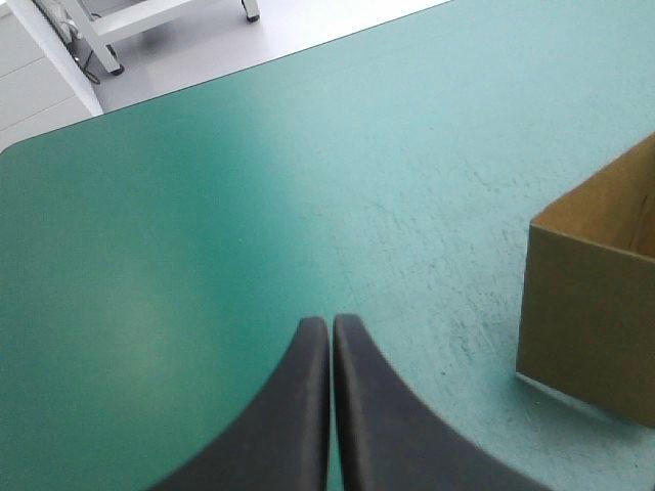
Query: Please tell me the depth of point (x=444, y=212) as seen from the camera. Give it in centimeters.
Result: 47.8 cm.
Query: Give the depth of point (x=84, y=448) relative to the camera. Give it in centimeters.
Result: 41.7 cm.
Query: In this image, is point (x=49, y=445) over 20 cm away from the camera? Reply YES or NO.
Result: YES.
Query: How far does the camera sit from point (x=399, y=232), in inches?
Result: 18.7 in.
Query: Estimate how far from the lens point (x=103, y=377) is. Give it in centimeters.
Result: 44.6 cm.
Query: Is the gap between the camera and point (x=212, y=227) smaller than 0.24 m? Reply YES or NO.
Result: NO.
